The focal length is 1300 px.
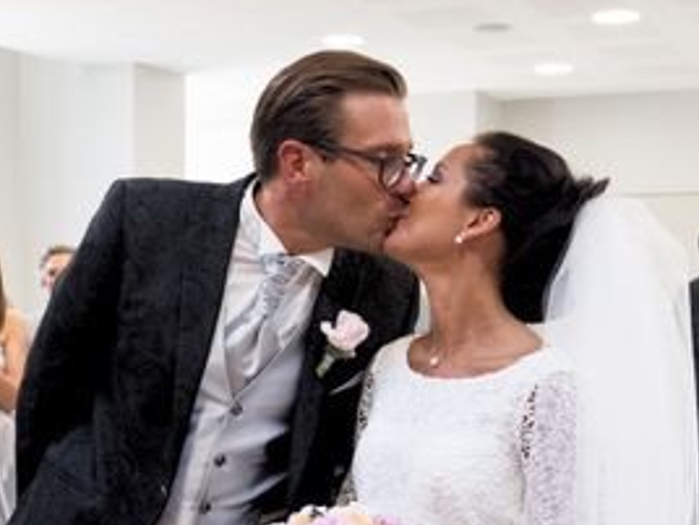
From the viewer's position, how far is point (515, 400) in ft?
5.72

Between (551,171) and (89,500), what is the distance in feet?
2.70

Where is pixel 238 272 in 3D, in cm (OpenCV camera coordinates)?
(-17, 2, 197)

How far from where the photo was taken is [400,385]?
1.87m

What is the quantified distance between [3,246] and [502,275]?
722 cm

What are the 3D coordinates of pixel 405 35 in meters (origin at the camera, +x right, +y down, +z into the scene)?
(0.34, -1.37, 8.09)

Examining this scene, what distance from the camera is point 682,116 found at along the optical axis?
10724mm

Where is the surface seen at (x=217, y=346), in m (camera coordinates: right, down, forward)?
(-0.20, 0.13, 1.93)

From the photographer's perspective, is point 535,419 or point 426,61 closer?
point 535,419

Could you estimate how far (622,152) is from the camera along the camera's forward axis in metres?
10.9

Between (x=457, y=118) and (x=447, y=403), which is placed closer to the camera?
(x=447, y=403)

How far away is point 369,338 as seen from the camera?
2.02 meters

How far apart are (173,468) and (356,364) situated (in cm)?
32

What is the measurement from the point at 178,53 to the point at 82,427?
6.65 metres

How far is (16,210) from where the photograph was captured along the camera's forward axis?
28.8ft

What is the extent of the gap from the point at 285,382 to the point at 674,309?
58cm

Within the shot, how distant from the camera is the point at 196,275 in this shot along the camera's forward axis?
6.31ft

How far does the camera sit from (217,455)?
1.90 meters

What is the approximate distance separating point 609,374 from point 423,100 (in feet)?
29.3

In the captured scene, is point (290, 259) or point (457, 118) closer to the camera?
point (290, 259)

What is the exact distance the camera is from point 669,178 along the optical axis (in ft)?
35.2
